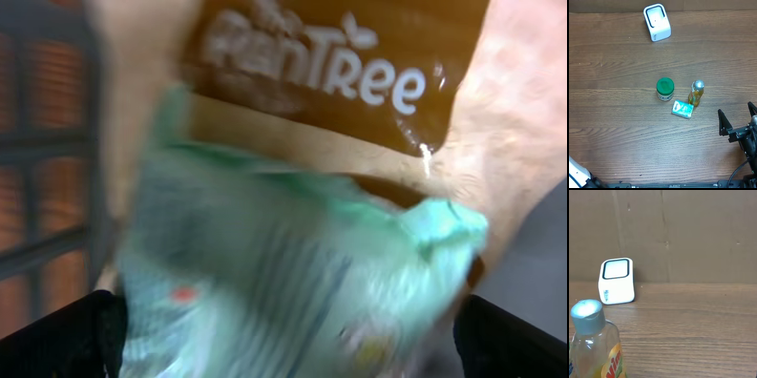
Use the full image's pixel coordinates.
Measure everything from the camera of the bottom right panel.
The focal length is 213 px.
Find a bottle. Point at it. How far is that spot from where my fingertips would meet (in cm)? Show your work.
Where the fingertips would meet: pixel (656, 369), depth ≈ 9.5 cm
Bottle: pixel (601, 365), depth ≈ 21.6 cm
Ahead = object depth - fingertip depth = 21.6 - 9.5 = 12.1 cm
Right of the fingertips ≈ -5.6 cm
Down from the fingertips ≈ 4.1 cm
Straight-line distance = sqrt(ahead^2 + right^2 + down^2) = sqrt(12.1^2 + (-5.6)^2 + 4.1^2) = 13.9 cm
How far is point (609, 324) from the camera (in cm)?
22.6
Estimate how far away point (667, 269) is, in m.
0.645
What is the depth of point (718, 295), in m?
0.544
